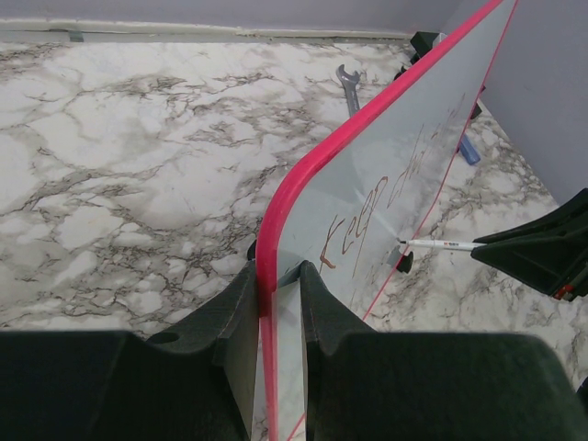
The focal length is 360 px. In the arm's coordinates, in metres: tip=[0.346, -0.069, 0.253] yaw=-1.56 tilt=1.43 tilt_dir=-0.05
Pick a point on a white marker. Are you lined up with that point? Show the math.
White marker: at (466, 245)
Where the gripper would land if it went straight down: (280, 270)
Error right in the picture: about 0.252 m
Error up in the picture: about 0.118 m
Picture right, in the arm's axes = (cos(yaw), sin(yaw)) = (cos(-1.56), sin(-1.56)) = (0.011, -1.000)
Picture up, in the arm's axes = (-sin(yaw), cos(yaw)) = (1.000, 0.011)
Move = error right * picture right + error up * picture up = 0.252 * (0.011, -1.000) + 0.118 * (1.000, 0.011) = (0.121, -0.251) m
Goal = tip + move = (0.346, -0.069) + (0.121, -0.251) = (0.467, -0.320) m
Length of the move = sqrt(0.121^2 + (-0.251)^2) = 0.279 m
Lined up (within 0.02 m)? 0.279 >= 0.02, so no
